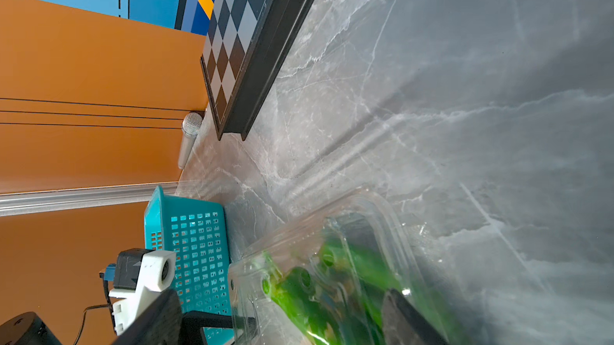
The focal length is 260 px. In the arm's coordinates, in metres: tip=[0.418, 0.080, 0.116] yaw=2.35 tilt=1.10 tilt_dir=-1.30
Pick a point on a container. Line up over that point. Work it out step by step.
Container: at (316, 333)
Where the gripper would land: (440, 250)
Error right in the image ≈ -0.058 m
Error up in the image ≈ -0.065 m
Image right, in the arm's axes = (cos(yaw), sin(yaw)) = (cos(2.35), sin(2.35)) = (-0.703, 0.711)
Image up, in the arm's axes = (-sin(yaw), cos(yaw)) = (-0.711, -0.703)
Move = error right · image right + error up · image up = -0.058 · (-0.703, 0.711) + (-0.065) · (-0.711, -0.703) = (0.087, 0.004) m
Goal = tip + move = (0.418, 0.080) + (0.087, 0.004) = (0.505, 0.084) m
Length of the move = √(0.087² + 0.004²) = 0.087 m
Lined up already (within 0.02 m)? 0.087 ≥ 0.02, so no
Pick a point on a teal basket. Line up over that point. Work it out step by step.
Teal basket: at (184, 223)
Where the gripper would land: (440, 250)
Error right in the image ≈ -0.339 m
Error up in the image ≈ -0.053 m (measured in the arm's xy plane; from this camera angle, the point appears above the landing spot)
Image right, in the arm's axes = (cos(yaw), sin(yaw)) = (cos(2.35), sin(2.35)) = (-0.703, 0.711)
Image up, in the arm's axes = (-sin(yaw), cos(yaw)) = (-0.711, -0.703)
Move = error right · image right + error up · image up = -0.339 · (-0.703, 0.711) + (-0.053) · (-0.711, -0.703) = (0.276, -0.204) m
Goal = tip + move = (0.418, 0.080) + (0.276, -0.204) = (0.694, -0.124) m
Length of the move = √(0.276² + (-0.204)²) = 0.343 m
Lined up already (within 0.02 m)? 0.343 ≥ 0.02, so no
